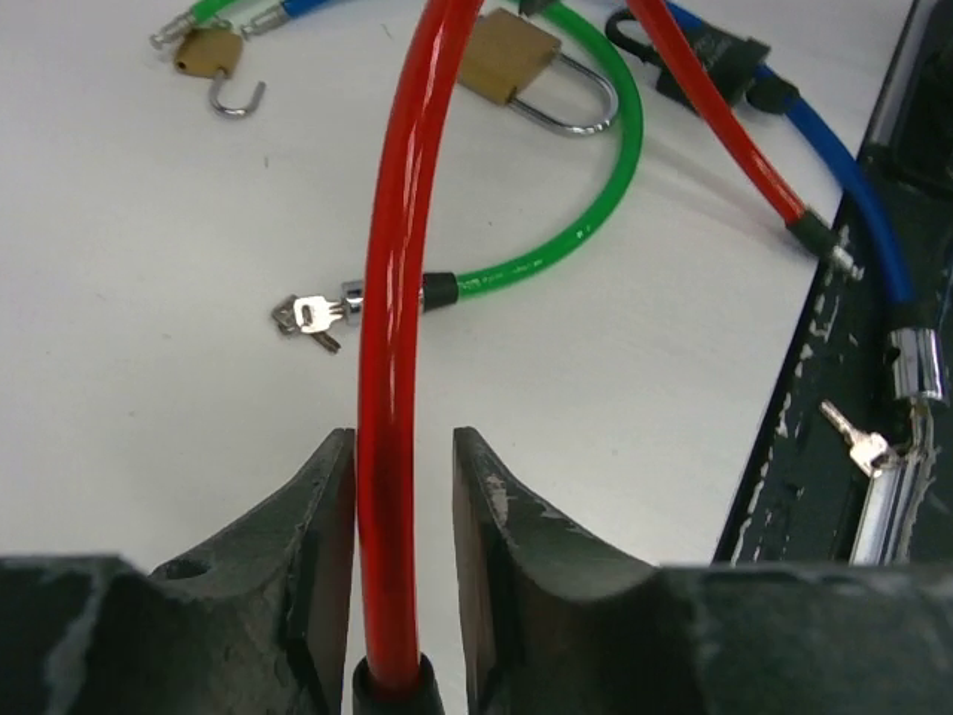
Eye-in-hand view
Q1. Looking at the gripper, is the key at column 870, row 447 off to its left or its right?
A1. right

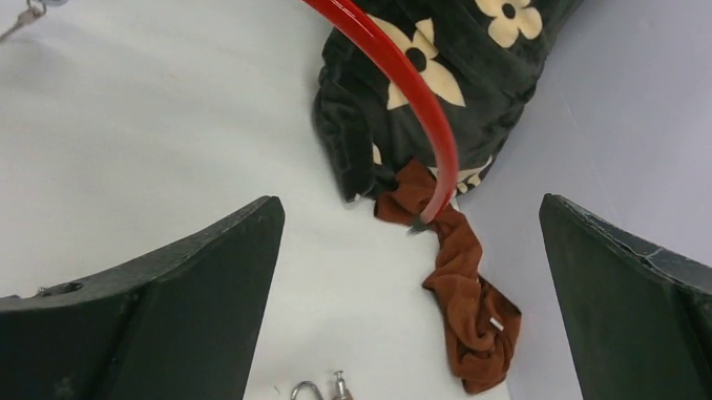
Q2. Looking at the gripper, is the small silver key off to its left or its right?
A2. left

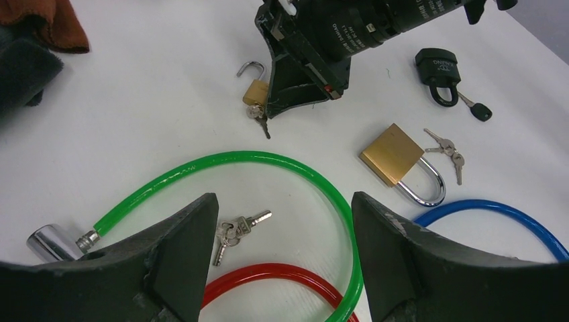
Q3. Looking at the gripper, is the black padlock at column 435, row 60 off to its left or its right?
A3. right

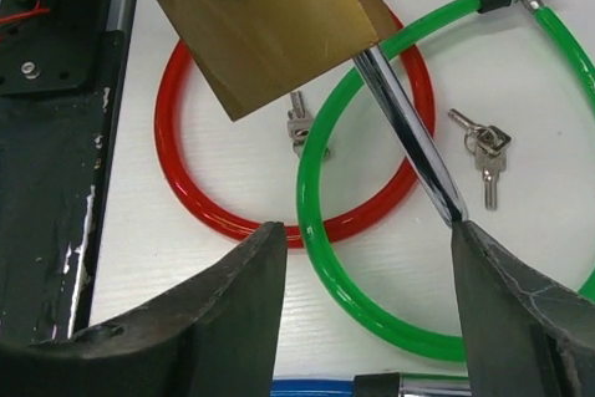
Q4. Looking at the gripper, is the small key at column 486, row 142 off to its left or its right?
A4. right

